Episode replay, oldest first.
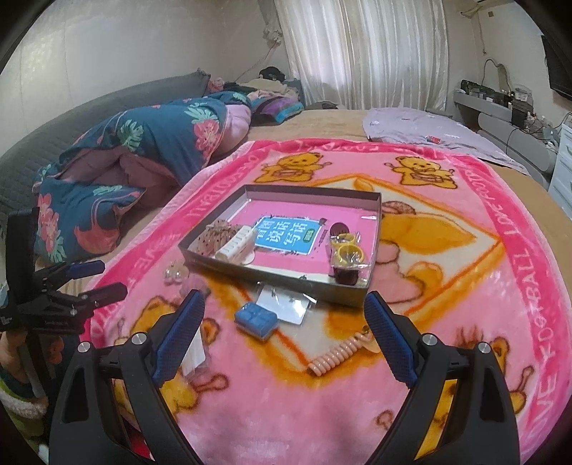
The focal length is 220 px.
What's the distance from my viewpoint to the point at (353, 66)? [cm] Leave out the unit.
191.7
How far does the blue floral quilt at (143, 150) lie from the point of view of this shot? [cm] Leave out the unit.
49.2
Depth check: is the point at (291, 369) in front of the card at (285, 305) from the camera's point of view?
yes
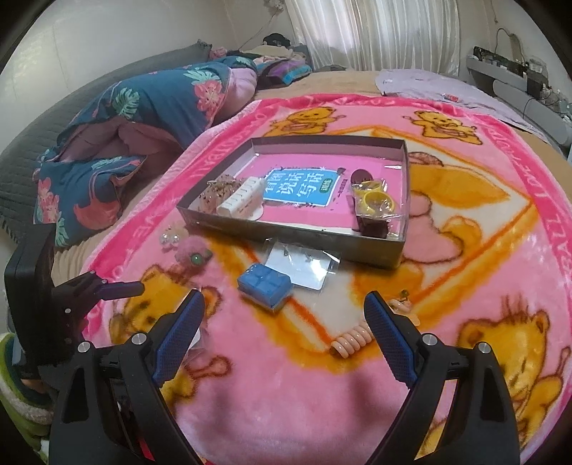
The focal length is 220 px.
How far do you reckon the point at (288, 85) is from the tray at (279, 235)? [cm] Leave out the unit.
121.3
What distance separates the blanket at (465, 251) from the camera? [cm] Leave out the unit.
17.9
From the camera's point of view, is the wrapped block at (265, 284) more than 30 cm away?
no
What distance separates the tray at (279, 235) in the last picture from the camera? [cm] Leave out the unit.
22.5
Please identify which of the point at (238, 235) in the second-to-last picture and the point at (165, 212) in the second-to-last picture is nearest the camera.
point at (238, 235) in the second-to-last picture
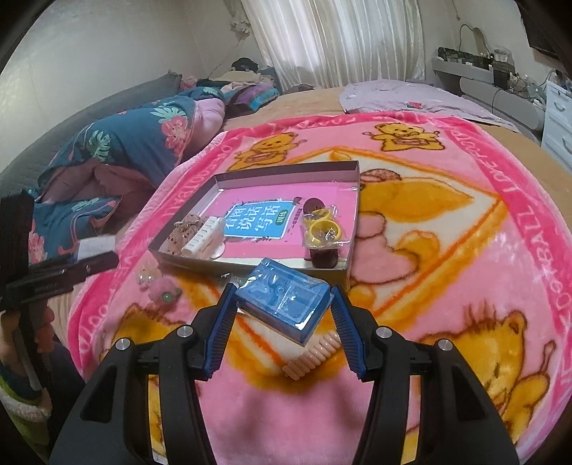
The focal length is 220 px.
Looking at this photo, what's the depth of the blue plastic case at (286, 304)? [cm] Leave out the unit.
9.7
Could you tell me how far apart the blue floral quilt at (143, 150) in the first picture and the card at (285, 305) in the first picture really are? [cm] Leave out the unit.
56.2
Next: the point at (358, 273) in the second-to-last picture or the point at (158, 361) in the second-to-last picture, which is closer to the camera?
point at (158, 361) in the second-to-last picture
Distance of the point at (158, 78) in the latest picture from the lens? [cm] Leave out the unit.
144.6
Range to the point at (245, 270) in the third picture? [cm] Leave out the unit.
23.0
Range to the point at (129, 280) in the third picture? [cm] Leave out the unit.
31.6
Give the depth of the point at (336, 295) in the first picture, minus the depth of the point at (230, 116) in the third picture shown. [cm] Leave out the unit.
-97.1
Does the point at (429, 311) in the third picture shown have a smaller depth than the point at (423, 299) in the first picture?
yes
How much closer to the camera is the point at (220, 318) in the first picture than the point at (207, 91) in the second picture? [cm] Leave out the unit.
26.7
